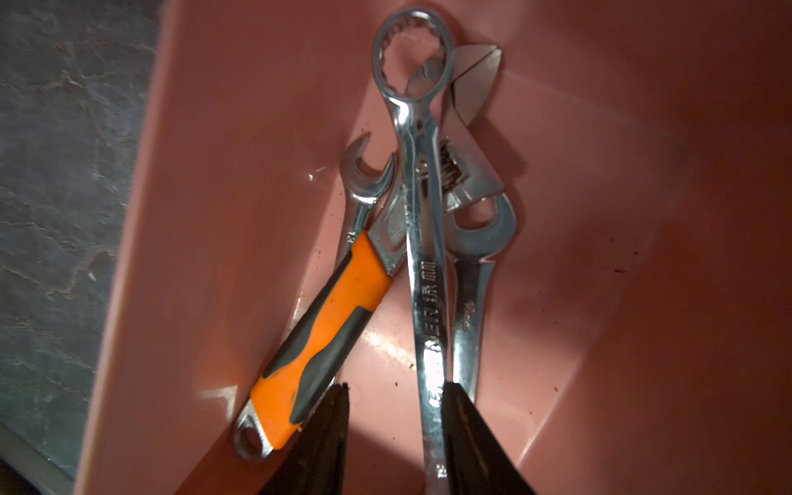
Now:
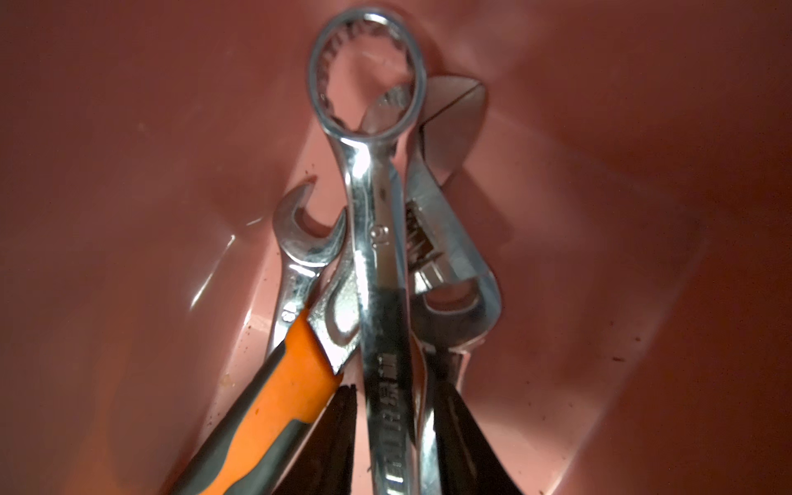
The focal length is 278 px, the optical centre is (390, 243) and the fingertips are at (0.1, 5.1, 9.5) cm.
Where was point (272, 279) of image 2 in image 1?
[337, 214]
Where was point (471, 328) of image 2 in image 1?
[492, 243]
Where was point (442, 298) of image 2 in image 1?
[469, 218]
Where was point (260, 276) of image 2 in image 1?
[327, 212]
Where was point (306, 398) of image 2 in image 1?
[367, 291]
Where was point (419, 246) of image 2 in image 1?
[450, 174]
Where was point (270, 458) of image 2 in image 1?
[342, 335]
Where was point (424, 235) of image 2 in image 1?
[455, 165]
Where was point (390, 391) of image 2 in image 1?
[430, 291]
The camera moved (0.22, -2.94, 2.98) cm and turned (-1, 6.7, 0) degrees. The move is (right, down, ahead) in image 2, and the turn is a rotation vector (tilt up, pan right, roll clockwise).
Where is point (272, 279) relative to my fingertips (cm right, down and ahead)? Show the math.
In image 1: (337, 214)
Lens distortion: small
With the camera's turn undone = (337, 214) rotated by (1, -6.7, 0) degrees = (302, 208)
Parallax in y = 208 - 279 = -71 px
Pixels from centre = 208 - 243 = -35 px
Depth = (focal length * move down - pixels from centre * move ahead) / parallax = (278 * (-2.94) - (-35) * 2.98) / (-71) = (-817.32 - (-104.3)) / (-71) = -713.02 / (-71) = 10.0 cm
Right of the camera = (x - centre x) * depth / focal length = (272 - 390) * 10.0 / 278 = -4.2 cm
Down from the camera = (y - centre y) * depth / focal length = (279 - 243) * 10.0 / 278 = 1.3 cm
Offset = (right, down, depth) - fingertips = (-4.2, 1.3, 10.0) - (0.1, 5.1, 9.5) = (-4.3, -3.8, 0.5) cm
Between the fingers? no
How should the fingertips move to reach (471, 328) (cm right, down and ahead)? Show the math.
In image 1: (492, 243)
Lens distortion: small
With the camera's turn undone = (492, 243) rotated by (1, -6.7, 0) degrees = (456, 238)
Parallax in y = 238 - 328 = -90 px
Pixels from centre = 238 - 243 = -5 px
Depth = (focal length * move down - pixels from centre * move ahead) / parallax = (278 * (-2.94) - (-5) * 2.98) / (-90) = (-817.32 - (-14.9)) / (-90) = -802.42 / (-90) = 8.9 cm
Right of the camera ~ 2.6 cm
Down from the camera ~ 2.5 cm
Offset = (right, down, depth) - fingertips = (2.6, 2.5, 8.9) - (0.1, 5.1, 9.5) = (2.5, -2.6, -0.6) cm
Between the fingers? no
